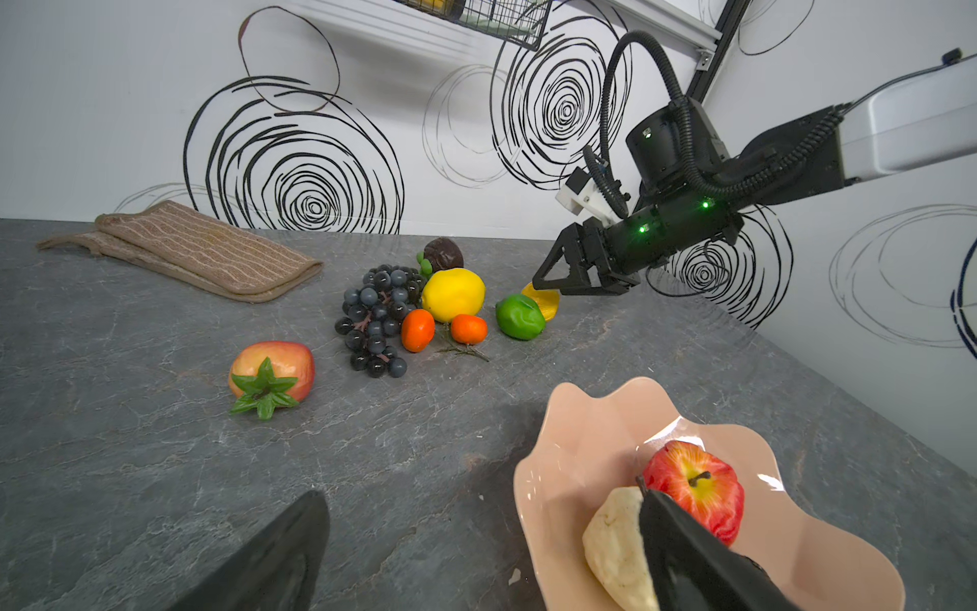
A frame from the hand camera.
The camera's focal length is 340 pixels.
> Were the red apple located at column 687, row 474 exchanged with an item placed at the very middle of the picture, in which direction, left or right, would the item be carried?
right
> Which side edge of the frame is the red apple closest to: right or left?
right
